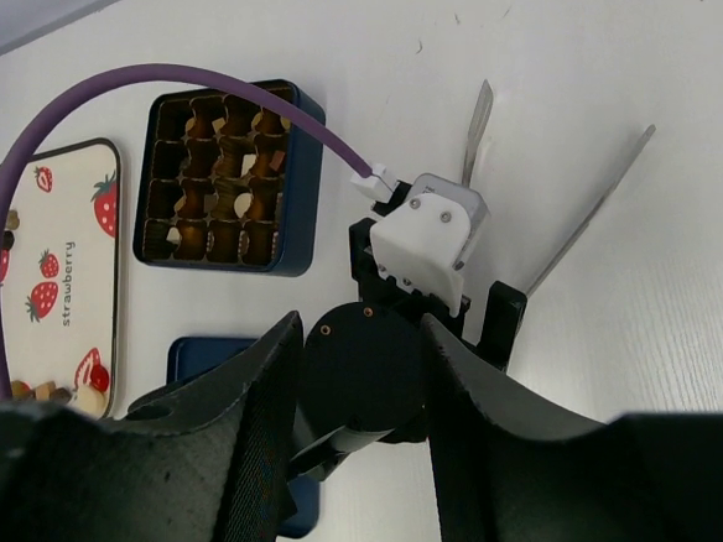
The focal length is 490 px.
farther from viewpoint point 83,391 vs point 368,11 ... Point 83,391.
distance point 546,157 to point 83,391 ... 22 inches.
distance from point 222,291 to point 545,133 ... 14 inches.
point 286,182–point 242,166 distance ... 4 inches.
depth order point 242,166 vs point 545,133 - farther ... Point 242,166.
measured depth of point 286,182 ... 17 inches.
